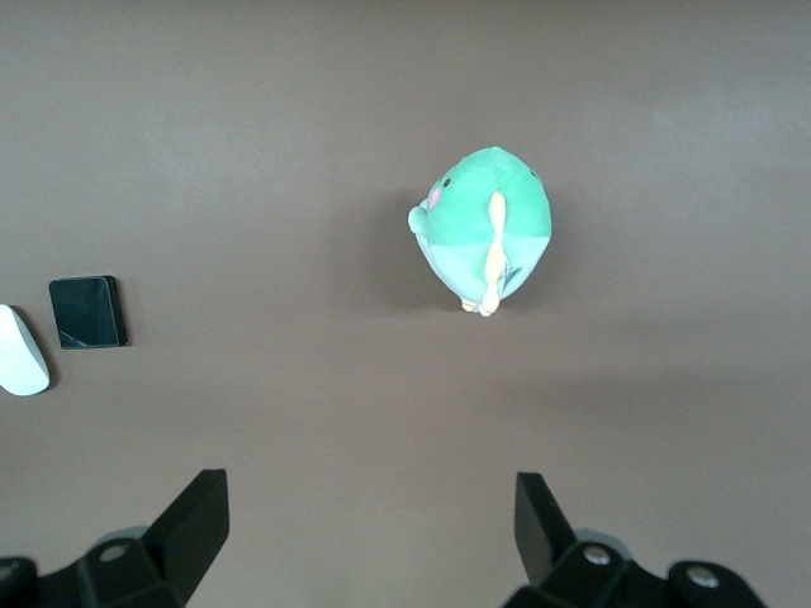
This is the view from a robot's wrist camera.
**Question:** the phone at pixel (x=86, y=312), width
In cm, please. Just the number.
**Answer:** 7.9

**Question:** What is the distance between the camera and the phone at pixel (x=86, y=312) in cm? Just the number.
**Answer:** 57.3

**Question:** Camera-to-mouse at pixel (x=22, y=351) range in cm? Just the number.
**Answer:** 58.5

